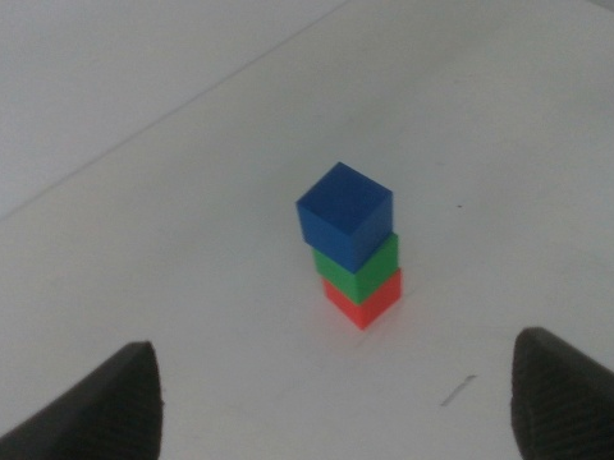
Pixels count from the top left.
I need to move sideways to line up with the green cube @ x=357, y=285, and the move is twenty-four millimetres right.
Measured from the camera, the green cube @ x=357, y=285 is four hundred fifty-six millimetres away.
From the hand's current position, the small deep-blue cube @ x=346, y=205 is to the right.
The approach depth from the fingertips to the small deep-blue cube @ x=346, y=205 is about two hundred ninety-eight millimetres.
